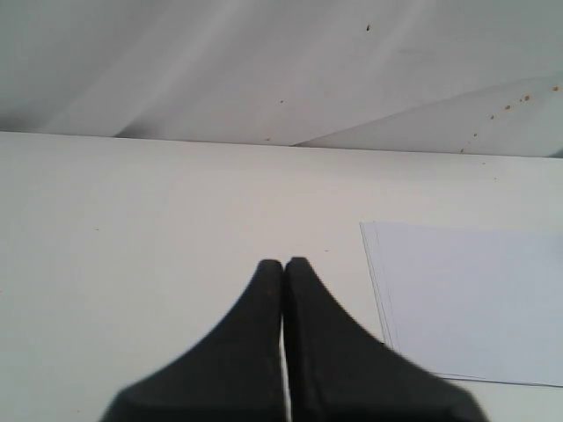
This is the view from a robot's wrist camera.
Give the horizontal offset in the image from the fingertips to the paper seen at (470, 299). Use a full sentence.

Lining my fingers up with the paper seen at (470, 299) takes a sideways move of 174 millimetres to the right.

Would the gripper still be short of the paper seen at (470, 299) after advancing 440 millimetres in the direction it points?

no

